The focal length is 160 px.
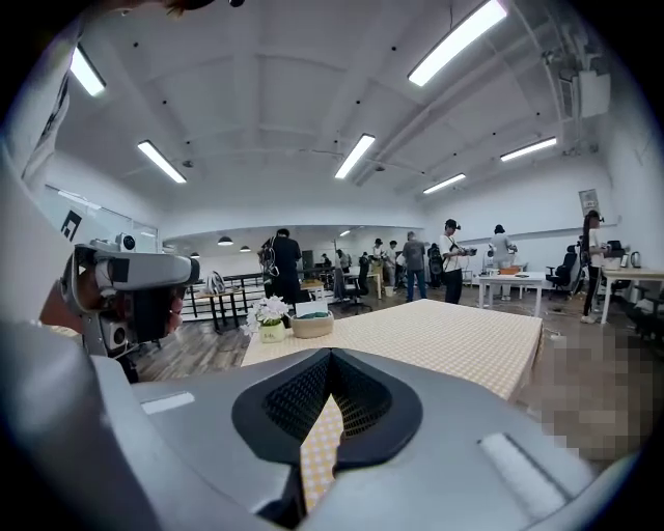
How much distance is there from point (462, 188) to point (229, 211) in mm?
6263

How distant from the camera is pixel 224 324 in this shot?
2.735 m

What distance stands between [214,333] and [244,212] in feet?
8.811

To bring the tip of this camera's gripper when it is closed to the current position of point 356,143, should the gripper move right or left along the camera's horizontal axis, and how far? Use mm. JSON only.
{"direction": "right", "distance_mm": 363}

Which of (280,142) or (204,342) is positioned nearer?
(204,342)

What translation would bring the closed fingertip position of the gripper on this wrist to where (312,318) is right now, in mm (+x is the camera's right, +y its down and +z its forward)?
(-79, 172, 571)

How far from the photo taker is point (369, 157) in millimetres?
3150

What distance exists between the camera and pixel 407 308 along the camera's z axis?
97.0 centimetres

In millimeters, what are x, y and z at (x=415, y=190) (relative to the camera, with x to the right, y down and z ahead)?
(2730, -2567, 4462)

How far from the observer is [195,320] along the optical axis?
3.016 metres

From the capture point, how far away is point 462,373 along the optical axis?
0.313m

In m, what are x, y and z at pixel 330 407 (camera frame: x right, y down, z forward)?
(-0.004, 0.330, 0.300)

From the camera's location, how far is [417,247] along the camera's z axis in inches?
128.26

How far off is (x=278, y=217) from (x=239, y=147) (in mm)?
1760

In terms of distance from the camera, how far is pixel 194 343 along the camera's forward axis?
6.408 ft

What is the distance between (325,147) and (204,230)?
326.8cm

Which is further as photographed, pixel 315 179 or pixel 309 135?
pixel 315 179

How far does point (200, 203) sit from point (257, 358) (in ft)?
13.691

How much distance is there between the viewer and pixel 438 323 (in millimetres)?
679

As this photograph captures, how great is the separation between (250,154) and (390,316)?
12.837 ft

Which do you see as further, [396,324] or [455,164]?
[455,164]

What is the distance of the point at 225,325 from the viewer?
2.712m

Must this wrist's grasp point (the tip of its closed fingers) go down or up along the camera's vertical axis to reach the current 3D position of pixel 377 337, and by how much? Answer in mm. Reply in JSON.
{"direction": "down", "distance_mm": 245}

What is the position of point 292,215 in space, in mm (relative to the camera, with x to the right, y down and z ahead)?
(-975, -1300, 3633)

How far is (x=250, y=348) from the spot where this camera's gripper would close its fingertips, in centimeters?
64.9

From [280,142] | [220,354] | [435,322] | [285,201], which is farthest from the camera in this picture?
[285,201]

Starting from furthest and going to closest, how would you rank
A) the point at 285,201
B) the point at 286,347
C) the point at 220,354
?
the point at 285,201, the point at 220,354, the point at 286,347
